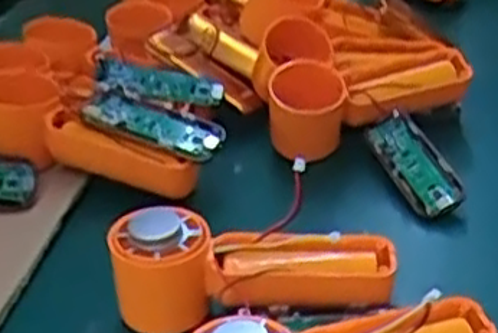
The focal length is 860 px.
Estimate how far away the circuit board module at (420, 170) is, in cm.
50.0
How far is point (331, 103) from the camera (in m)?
0.521
